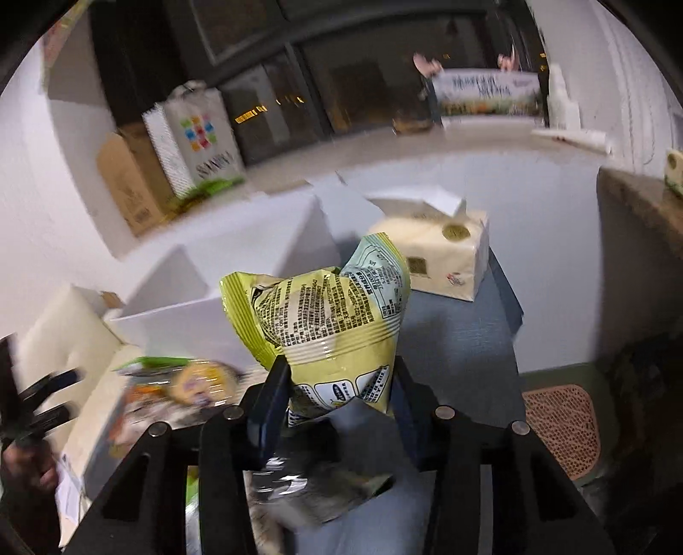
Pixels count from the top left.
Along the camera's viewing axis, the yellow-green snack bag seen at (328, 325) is 10 cm out.
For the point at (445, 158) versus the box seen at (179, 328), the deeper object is the point at (445, 158).
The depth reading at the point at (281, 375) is 10 cm.
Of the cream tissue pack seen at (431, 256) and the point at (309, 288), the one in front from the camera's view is the point at (309, 288).
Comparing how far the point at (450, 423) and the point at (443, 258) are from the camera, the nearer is the point at (450, 423).
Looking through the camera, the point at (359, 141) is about 61 cm away.
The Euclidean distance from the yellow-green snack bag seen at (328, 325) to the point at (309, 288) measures 2 cm.
